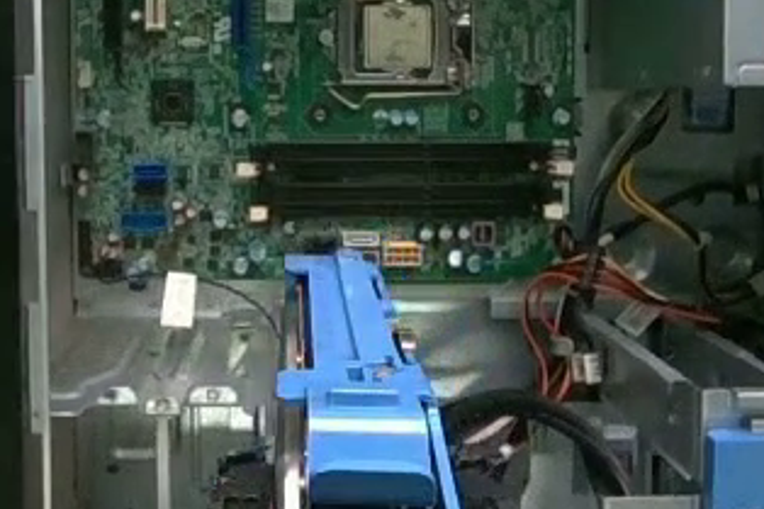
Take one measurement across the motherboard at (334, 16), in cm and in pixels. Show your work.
True size ≈ 24.5 cm
Opposite edges: (73, 12), (574, 21)
Apparent size = √((574 − 73)² + (21 − 12)²) = 501 px
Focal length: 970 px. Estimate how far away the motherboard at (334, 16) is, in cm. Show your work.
Distance = focal length × true size / apparent size = 970 × 24.5 / 501 = 47.4 cm
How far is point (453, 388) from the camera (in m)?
0.490
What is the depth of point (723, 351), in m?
0.409
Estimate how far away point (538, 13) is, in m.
0.471
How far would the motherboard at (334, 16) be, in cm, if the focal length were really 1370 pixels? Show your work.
Distance = focal length × true size / apparent size = 1370 × 24.5 / 501 = 67.0 cm
